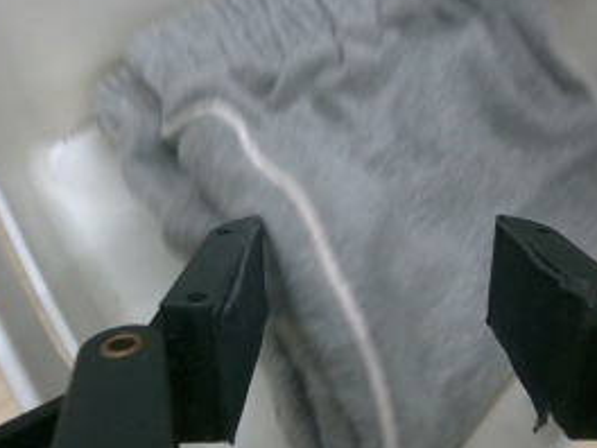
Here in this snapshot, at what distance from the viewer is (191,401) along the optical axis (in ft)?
0.247

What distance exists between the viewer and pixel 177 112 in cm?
18.3

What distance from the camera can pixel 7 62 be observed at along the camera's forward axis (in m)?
0.181

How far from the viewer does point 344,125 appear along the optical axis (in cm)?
19.4

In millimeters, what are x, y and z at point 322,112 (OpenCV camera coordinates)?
(10, -44, 193)

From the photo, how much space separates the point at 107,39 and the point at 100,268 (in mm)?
90

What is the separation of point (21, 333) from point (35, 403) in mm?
31

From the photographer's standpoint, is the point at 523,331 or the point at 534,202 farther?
the point at 534,202

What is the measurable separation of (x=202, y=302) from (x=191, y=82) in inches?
5.10

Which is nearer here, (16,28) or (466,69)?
(16,28)

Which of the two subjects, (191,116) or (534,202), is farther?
(534,202)

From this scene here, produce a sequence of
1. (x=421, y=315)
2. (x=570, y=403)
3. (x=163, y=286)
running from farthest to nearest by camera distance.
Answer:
1. (x=163, y=286)
2. (x=421, y=315)
3. (x=570, y=403)

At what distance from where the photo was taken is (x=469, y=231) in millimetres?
195

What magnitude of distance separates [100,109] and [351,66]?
0.339 feet

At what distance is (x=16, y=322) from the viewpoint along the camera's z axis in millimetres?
103

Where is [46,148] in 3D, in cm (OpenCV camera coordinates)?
(-10.5, -3.2, 21.4)

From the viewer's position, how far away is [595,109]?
224 mm

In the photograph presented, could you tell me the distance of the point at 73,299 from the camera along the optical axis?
189mm

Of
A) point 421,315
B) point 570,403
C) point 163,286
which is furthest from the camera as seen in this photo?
point 163,286

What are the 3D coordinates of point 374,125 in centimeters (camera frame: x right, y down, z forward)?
(3.1, -4.0, 19.8)

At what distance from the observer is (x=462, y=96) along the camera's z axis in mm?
208

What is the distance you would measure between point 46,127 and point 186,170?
0.073m

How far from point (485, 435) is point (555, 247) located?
0.111 m
